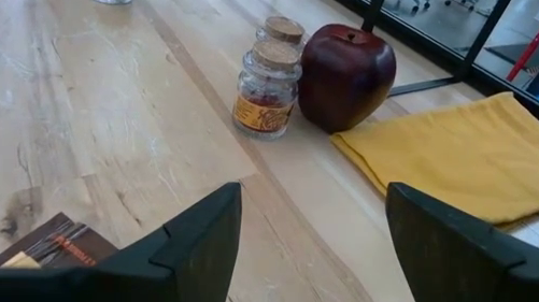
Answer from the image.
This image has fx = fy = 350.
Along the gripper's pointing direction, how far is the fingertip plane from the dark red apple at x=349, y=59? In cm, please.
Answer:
For the fingertips to be even with the dark red apple at x=349, y=59, the arm must advance 13.3 cm.
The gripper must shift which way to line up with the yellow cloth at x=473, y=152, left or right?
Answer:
Horizontally, the yellow cloth at x=473, y=152 is offset from the gripper to the right.
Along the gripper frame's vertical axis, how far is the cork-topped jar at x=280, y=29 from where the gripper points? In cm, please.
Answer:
For the arm to point straight at the cork-topped jar at x=280, y=29, its up/down shift in the gripper's frame is 4.2 cm up.
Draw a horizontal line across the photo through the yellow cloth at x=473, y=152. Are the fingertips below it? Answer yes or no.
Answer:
Yes.
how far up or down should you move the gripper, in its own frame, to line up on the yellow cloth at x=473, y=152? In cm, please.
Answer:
The up/down move of the end effector in its own frame that lines it up with the yellow cloth at x=473, y=152 is 5.4 cm down.
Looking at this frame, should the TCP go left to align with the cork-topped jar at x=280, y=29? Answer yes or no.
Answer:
yes
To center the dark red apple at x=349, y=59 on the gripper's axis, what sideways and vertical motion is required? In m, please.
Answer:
The sideways and vertical offset from the gripper's axis to the dark red apple at x=349, y=59 is 0.030 m right and 0.025 m up.
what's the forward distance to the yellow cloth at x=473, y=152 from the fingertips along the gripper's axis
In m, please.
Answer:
Counting only the direction the gripper points, the yellow cloth at x=473, y=152 is ahead of the jaw tips by 0.170 m.
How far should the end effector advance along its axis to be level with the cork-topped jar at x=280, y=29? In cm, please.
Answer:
Along the gripper's pointing direction, the cork-topped jar at x=280, y=29 lies ahead of the fingertips by 16.8 cm.
